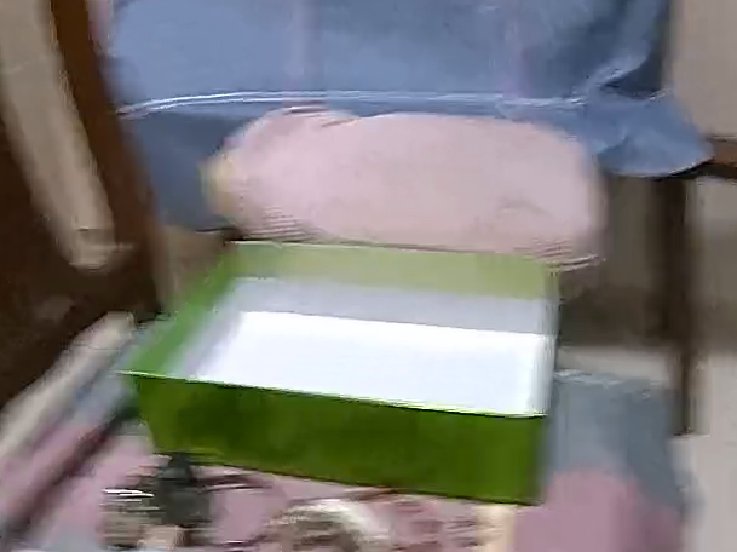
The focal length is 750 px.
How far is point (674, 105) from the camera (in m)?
1.139
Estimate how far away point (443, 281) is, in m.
0.622
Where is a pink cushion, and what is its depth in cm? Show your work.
Pixel: (460, 184)
Edges: (212, 161), (603, 202)
Apparent size = √((603 − 212)² + (202 − 161)²) = 393 px
True size ≈ 41.8 cm
Distance from the camera = focal length × true size ÷ apparent size = 750 × 41.8 ÷ 393 = 79.8 cm
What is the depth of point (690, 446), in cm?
118.5
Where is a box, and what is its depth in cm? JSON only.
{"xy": [339, 364], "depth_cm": 60.3}
